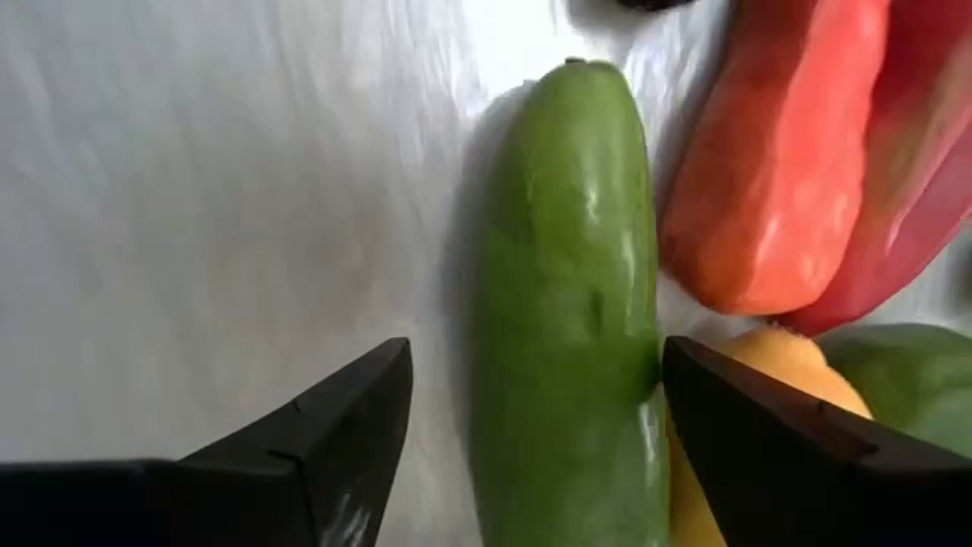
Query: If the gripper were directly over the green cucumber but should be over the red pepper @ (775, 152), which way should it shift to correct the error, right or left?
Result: Right.
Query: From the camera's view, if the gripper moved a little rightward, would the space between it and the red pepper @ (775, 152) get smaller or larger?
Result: Smaller.
